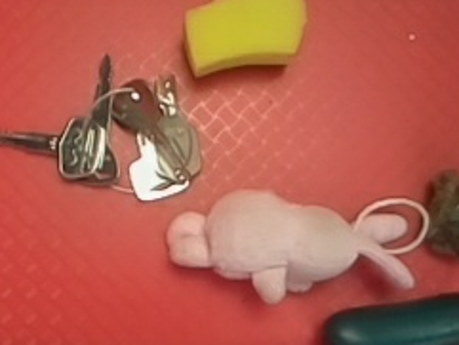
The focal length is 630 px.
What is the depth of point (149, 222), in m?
0.298
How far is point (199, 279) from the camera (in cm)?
29.6
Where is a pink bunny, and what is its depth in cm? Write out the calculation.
Position in the image: (259, 237)
Endpoints: (168, 242), (396, 254)
Size in pixels = √((396 - 168)² + (254 - 242)²) = 228 px
Actual size ≈ 10.0 cm
Depth = focal length · actual size / size in pixels = 630 · 10.0 / 228 = 27.6 cm
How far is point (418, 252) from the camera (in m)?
0.298
